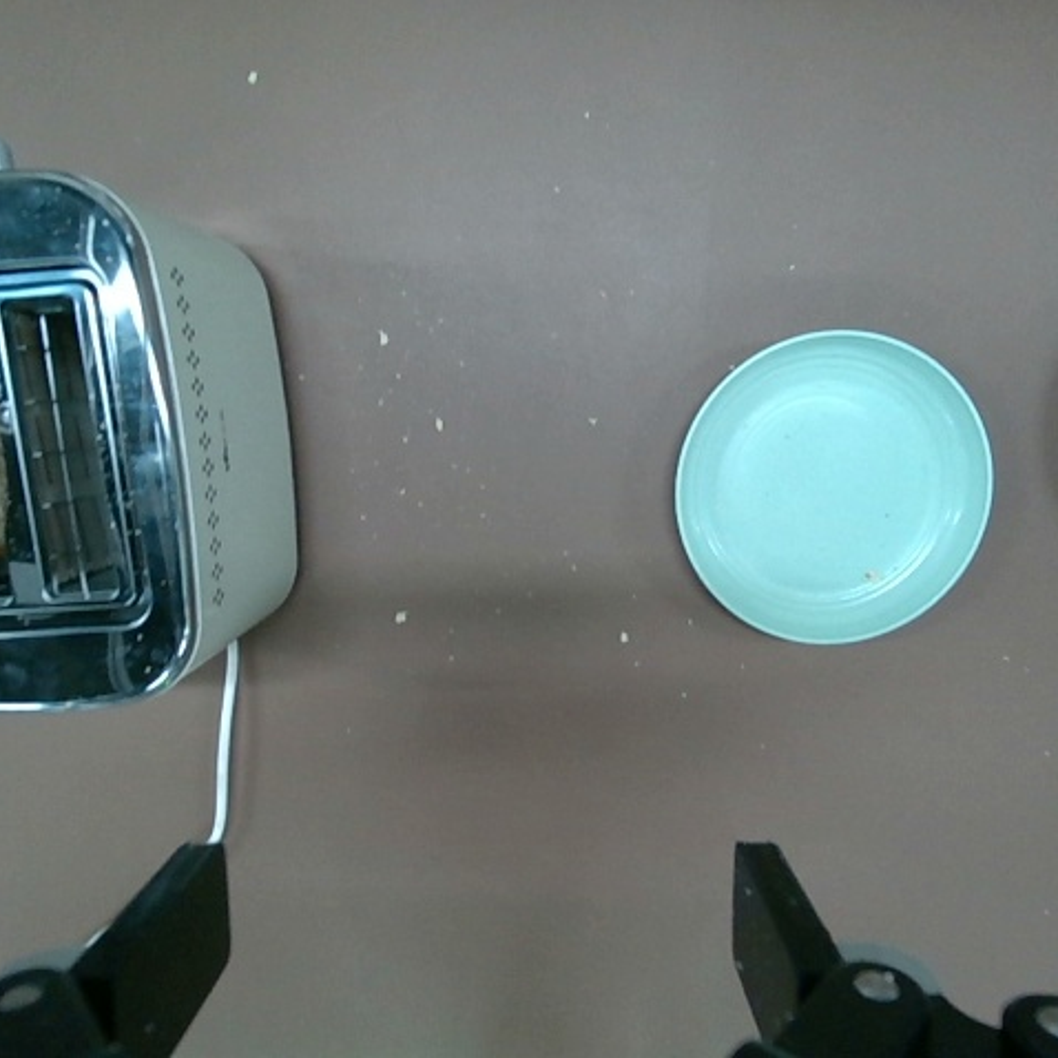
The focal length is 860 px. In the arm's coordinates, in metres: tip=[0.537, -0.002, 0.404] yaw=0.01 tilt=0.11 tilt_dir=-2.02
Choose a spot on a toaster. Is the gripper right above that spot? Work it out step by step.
Toaster: pixel (120, 328)
Where the gripper would land: (554, 514)
Gap right in the image ~ -0.184 m
Gap up in the image ~ 0.114 m
Image right, in the arm's axes = (cos(yaw), sin(yaw)) = (cos(0.01), sin(0.01)) = (1.000, 0.010)
Image up, in the arm's axes = (-sin(yaw), cos(yaw)) = (-0.010, 1.000)
Move = gap right * image right + gap up * image up = -0.184 * (1.000, 0.010) + 0.114 * (-0.010, 1.000) = (-0.185, 0.112) m
New position = tip + move = (0.537, -0.002) + (-0.185, 0.112) = (0.352, 0.110) m
Length of the move = sqrt((-0.185)**2 + 0.112**2) = 0.216 m
Lined up (within 0.02 m)? 0.216 >= 0.02, so no
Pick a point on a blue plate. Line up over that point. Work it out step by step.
Blue plate: pixel (833, 492)
Where the gripper would land: (554, 514)
Gap right in the image ~ 0.179 m
Gap up in the image ~ 0.013 m
Image right, in the arm's axes = (cos(yaw), sin(yaw)) = (cos(0.01), sin(0.01)) = (1.000, 0.010)
Image up, in the arm's axes = (-sin(yaw), cos(yaw)) = (-0.010, 1.000)
Move = gap right * image right + gap up * image up = 0.179 * (1.000, 0.010) + 0.013 * (-0.010, 1.000) = (0.179, 0.015) m
New position = tip + move = (0.537, -0.002) + (0.179, 0.015) = (0.716, 0.013) m
Length of the move = sqrt(0.179**2 + 0.015**2) = 0.180 m
Lined up already (within 0.02 m)? 0.180 >= 0.02, so no
